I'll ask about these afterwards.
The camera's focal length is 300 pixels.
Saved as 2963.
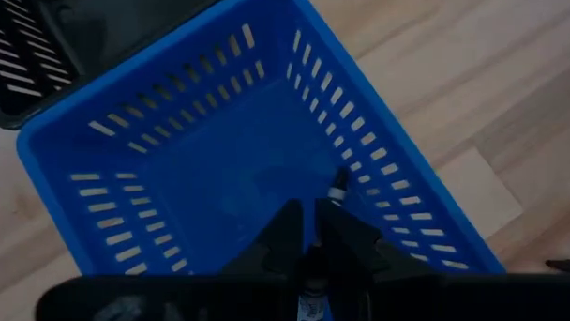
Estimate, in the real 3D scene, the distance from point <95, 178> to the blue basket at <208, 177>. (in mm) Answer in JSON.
{"value_mm": 51}

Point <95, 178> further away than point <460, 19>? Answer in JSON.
{"value": false}

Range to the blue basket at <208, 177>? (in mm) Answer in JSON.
{"value_mm": 157}

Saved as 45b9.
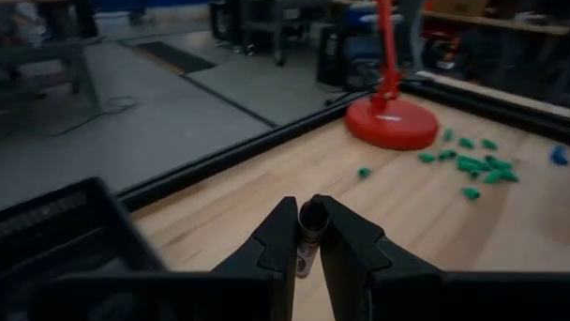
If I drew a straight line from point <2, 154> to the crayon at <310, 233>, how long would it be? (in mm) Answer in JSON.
{"value_mm": 2445}

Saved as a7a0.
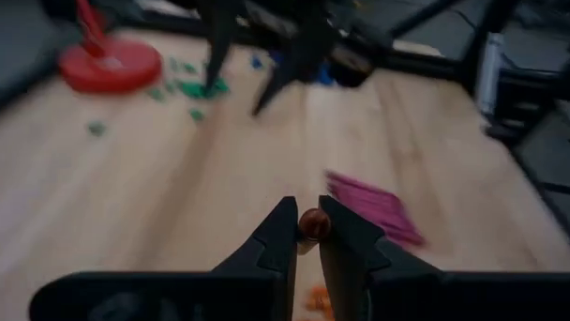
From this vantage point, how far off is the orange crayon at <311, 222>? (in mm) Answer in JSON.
{"value_mm": 86}

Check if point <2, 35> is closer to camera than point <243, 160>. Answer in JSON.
{"value": false}

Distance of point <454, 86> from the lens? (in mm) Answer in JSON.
{"value_mm": 632}

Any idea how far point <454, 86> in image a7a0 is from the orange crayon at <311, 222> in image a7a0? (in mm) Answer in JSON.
{"value_mm": 669}

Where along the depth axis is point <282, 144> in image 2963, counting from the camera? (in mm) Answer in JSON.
{"value_mm": 158}

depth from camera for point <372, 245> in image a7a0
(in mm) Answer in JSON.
{"value_mm": 69}

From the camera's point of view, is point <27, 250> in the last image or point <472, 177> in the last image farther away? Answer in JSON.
{"value": "point <472, 177> in the last image"}

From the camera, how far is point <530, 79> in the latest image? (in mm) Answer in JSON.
{"value_mm": 658}

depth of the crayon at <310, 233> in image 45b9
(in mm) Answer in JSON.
{"value_mm": 93}

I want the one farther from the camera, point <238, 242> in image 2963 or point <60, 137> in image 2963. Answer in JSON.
{"value": "point <238, 242> in image 2963"}

